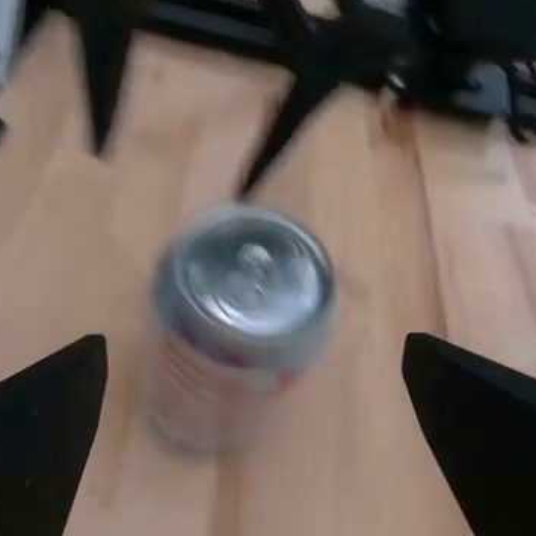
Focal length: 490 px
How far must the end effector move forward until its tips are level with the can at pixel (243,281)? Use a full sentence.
Depth-wise, along the approach, the can at pixel (243,281) lies in front of the fingers by 2.1 inches.
